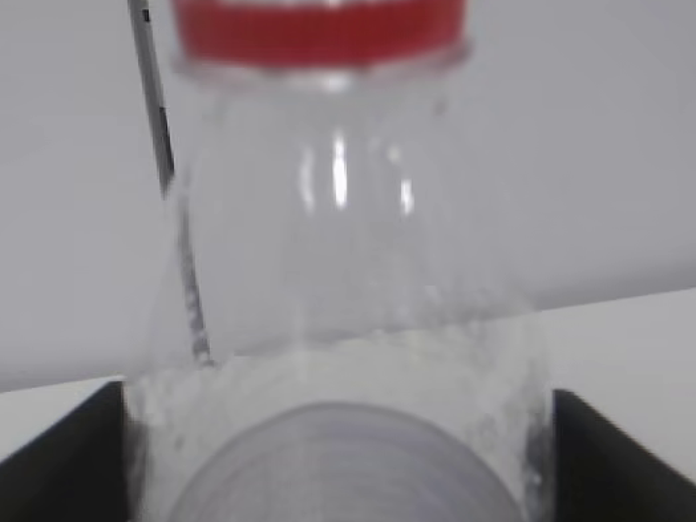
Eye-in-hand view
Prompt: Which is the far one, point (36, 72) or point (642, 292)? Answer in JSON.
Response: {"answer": "point (642, 292)"}

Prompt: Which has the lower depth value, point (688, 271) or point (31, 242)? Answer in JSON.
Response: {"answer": "point (31, 242)"}

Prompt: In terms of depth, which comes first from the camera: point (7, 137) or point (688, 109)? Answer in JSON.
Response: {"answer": "point (7, 137)"}

